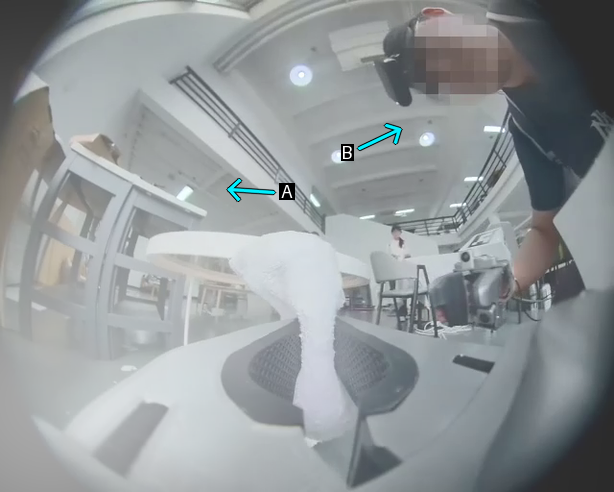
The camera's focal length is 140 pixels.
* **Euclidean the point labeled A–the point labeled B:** 6.54 m.
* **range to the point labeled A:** 3.25 m.
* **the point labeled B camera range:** 4.33 m.
